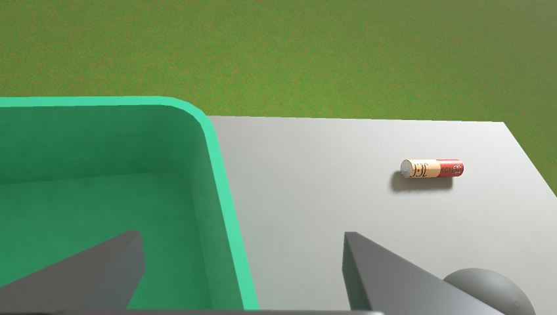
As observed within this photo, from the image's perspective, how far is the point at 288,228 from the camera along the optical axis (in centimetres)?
30.2

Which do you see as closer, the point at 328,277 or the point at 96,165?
the point at 96,165

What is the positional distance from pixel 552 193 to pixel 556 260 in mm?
95

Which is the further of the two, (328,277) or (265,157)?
(265,157)

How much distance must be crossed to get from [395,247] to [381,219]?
2.7 centimetres

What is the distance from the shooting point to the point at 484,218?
0.370 metres

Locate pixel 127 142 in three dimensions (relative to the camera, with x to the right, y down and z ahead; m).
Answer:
(-0.104, -0.011, 0.256)

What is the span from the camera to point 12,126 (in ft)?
0.708

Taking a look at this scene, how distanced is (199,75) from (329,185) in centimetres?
137.6

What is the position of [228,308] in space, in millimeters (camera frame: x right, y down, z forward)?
(-27, 83, 205)

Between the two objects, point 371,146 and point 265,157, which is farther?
point 371,146

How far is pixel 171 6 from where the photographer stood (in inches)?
71.93

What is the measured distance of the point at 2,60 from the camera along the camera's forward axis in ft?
4.464

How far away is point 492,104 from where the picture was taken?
2138 mm

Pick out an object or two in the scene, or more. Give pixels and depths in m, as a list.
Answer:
- battery [431, 168]: 0.367 m

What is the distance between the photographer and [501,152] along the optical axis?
443 mm

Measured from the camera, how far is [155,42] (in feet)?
5.399

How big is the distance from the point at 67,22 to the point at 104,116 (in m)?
1.641
